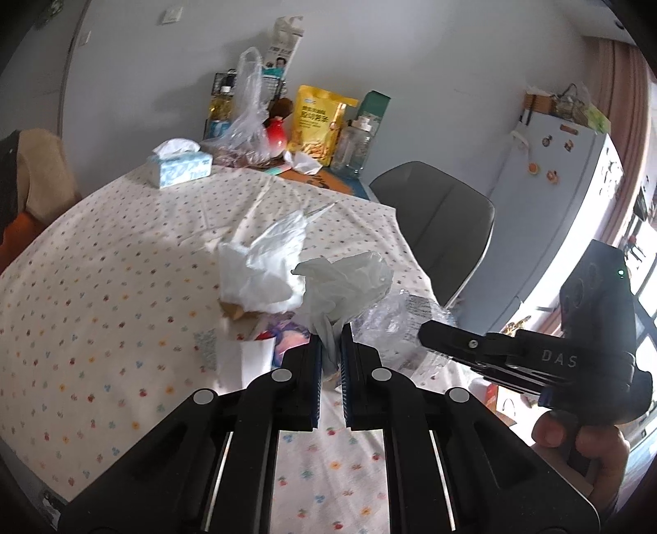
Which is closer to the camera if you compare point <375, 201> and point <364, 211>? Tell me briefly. Between point <364, 211> and point <375, 201>, the nearer to the camera turns out to be point <364, 211>.
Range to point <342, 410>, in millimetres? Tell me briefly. Point <342, 410> sits 201 mm from the camera.
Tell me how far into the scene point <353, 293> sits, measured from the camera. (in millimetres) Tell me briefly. From the viewpoint of this photo, point <353, 293> is 121 mm away.
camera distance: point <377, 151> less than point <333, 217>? No.
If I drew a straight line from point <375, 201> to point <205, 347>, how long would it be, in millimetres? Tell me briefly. A string stretched from point <375, 201> to point <205, 347> would measure 638 mm.
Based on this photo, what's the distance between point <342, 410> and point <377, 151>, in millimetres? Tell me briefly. Taking depth into account, point <342, 410> and point <377, 151> are 1063 mm apart.
